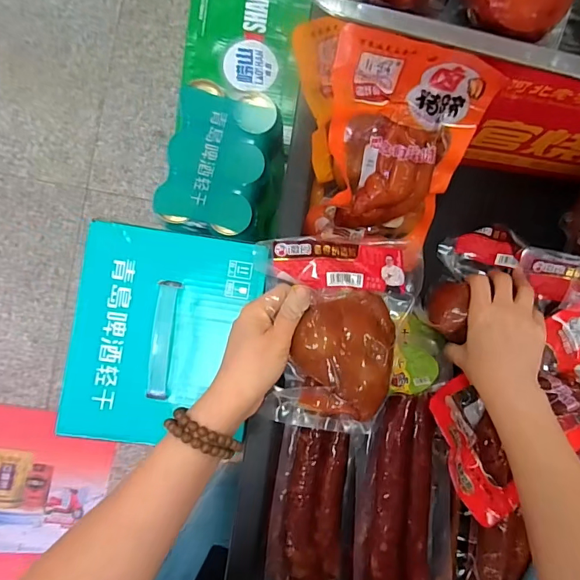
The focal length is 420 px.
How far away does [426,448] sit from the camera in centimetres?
38.3

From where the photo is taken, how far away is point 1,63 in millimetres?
1374

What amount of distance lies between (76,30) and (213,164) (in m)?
1.138

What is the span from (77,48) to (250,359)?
1.400 m

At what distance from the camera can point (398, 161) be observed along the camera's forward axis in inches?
14.58

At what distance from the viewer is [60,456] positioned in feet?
3.917

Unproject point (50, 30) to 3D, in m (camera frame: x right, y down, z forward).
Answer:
(-0.681, -0.745, 1.383)

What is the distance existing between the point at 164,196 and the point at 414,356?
35.7 centimetres

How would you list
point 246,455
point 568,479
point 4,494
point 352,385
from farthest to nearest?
point 4,494 > point 246,455 > point 352,385 > point 568,479

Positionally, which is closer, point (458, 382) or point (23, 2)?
point (458, 382)

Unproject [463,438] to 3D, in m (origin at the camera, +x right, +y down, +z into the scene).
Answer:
(0.166, 0.142, 0.379)

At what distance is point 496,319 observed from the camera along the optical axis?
1.244ft

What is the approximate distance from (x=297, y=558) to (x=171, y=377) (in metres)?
0.212

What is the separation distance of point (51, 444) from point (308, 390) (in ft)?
3.629

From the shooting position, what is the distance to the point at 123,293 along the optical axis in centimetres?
42.7

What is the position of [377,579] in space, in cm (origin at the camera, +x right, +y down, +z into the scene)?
(8.0, 26.4, 36.0)

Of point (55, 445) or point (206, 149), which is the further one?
point (55, 445)

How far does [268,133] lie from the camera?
1.883 feet

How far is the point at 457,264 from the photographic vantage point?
1.520 feet

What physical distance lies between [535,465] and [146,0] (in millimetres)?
1598

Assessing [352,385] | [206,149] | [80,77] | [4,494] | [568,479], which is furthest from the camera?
[80,77]

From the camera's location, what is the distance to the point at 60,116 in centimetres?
132.9

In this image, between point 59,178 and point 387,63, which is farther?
point 59,178
